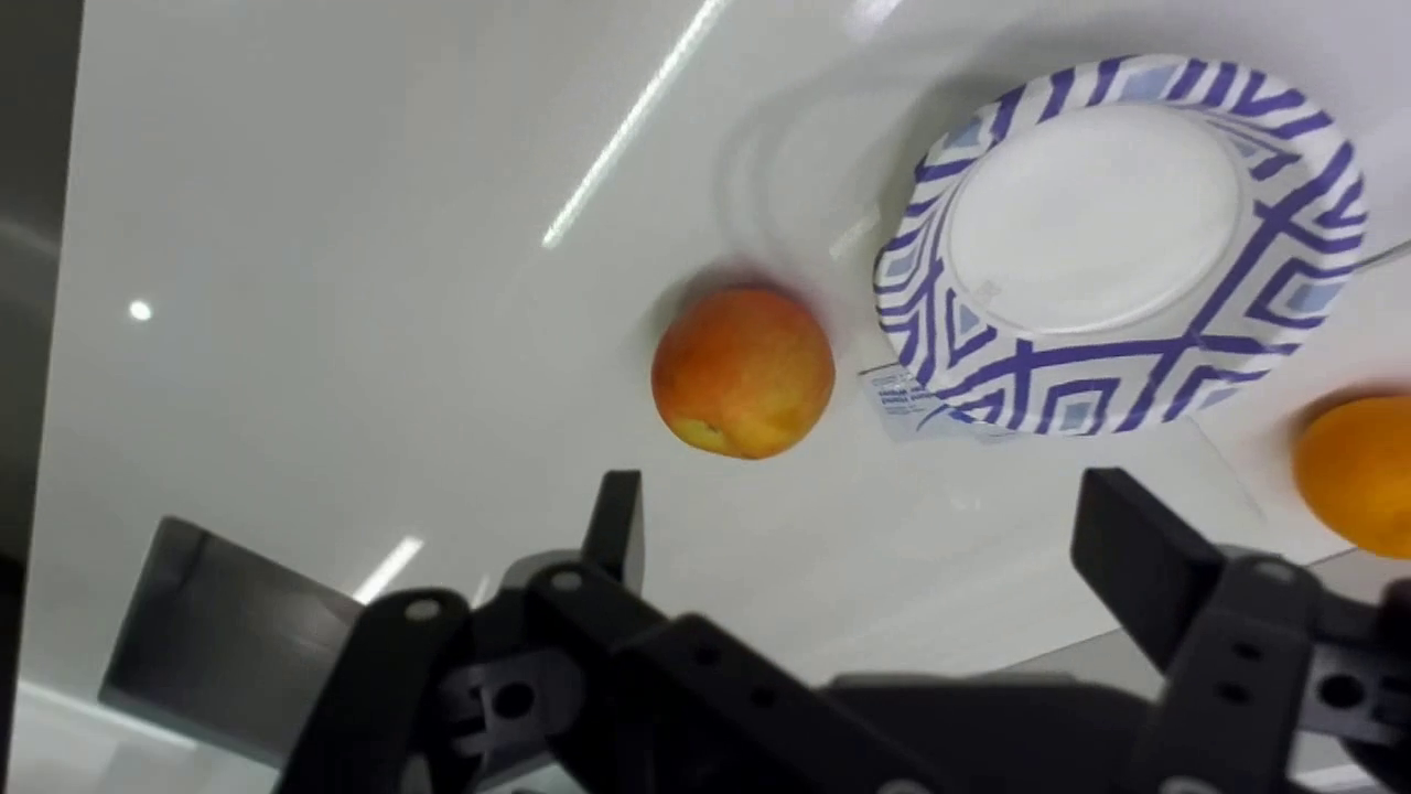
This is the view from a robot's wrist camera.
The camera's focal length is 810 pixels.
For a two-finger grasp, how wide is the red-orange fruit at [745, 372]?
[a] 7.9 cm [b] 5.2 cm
a
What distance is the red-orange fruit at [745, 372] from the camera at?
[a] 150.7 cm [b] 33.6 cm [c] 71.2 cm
b
